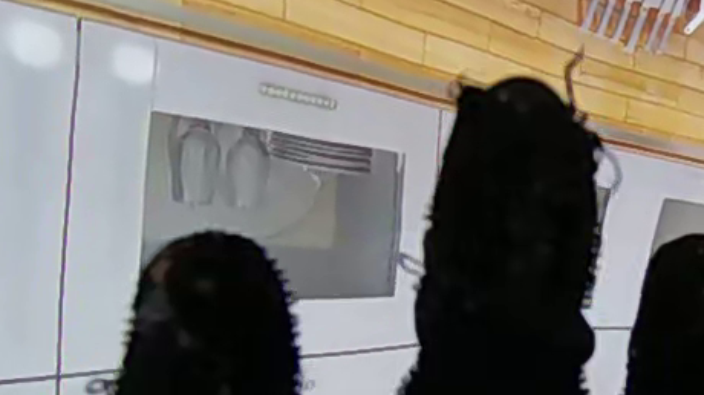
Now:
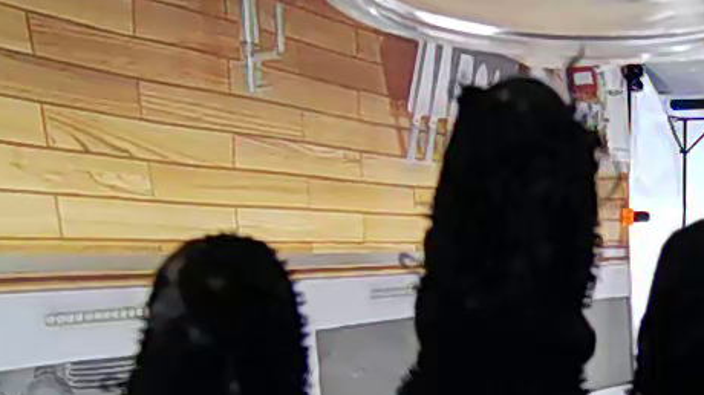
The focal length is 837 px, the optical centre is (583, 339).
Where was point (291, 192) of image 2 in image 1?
[474, 31]
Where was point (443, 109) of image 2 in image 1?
out of view
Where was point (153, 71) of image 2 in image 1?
out of view
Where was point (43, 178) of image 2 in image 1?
out of view
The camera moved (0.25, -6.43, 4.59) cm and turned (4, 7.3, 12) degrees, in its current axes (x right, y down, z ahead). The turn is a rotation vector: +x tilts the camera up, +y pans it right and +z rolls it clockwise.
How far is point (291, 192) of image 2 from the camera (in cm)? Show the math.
In image 1: (474, 31)
Lens distortion: small
With the camera's turn undone = (474, 31) rotated by (-4, -7.3, -12) degrees = (311, 128)
Disparity in y = 128 − 192 = -64 px
Pixels from centre = 128 − 339 = -211 px
Depth = (focal length × move down − pixels from centre × move ahead) / disparity = (837 × (-6.43) − (-211) × 4.59) / (-64) = (-5381.91 − (-968.49)) / (-64) = -4413.42 / (-64) = 69.0 cm
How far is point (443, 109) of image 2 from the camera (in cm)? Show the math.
In image 1: out of view, so can't triangulate
Estimated depth ≈ 90.0 cm
